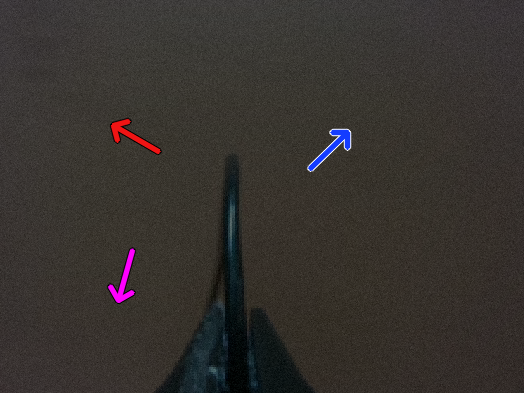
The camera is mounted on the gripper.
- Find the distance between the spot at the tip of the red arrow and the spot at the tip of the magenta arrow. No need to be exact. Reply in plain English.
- The distance is about 219 millimetres.
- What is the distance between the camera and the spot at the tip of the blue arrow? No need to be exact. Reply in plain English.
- 332 millimetres or so.
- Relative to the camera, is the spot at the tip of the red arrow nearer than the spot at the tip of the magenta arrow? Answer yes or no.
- yes
